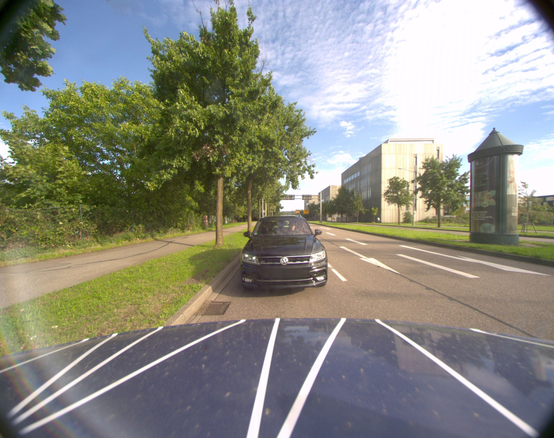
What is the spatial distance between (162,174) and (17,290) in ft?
14.5

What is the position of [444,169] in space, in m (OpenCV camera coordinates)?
(23.14, -7.17, 26.99)

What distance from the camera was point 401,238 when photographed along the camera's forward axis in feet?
41.0

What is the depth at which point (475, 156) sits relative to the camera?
9.19 m

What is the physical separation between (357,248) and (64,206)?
14143 mm

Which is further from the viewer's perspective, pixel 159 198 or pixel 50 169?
pixel 159 198

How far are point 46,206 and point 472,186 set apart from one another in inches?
771

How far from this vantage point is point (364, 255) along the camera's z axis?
8.27m

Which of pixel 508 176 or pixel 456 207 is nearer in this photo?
pixel 508 176

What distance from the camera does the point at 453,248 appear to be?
8.57m

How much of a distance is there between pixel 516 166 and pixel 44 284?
16771 millimetres

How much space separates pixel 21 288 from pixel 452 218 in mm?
71397

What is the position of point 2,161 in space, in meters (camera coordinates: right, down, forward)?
(-11.57, -2.49, 8.16)

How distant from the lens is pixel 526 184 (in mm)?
18230

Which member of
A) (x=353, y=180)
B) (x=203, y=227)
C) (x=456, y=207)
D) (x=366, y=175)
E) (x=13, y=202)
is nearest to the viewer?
(x=13, y=202)

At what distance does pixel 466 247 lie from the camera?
836 cm

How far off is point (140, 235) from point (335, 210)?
75935 millimetres

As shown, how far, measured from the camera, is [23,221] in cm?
703

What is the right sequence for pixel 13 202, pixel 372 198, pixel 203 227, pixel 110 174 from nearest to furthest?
1. pixel 13 202
2. pixel 110 174
3. pixel 203 227
4. pixel 372 198

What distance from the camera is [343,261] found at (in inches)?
282

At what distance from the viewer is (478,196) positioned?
9.13m

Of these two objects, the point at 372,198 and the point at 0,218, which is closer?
the point at 0,218

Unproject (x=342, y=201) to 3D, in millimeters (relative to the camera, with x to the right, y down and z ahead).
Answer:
(21541, -6566, 65064)
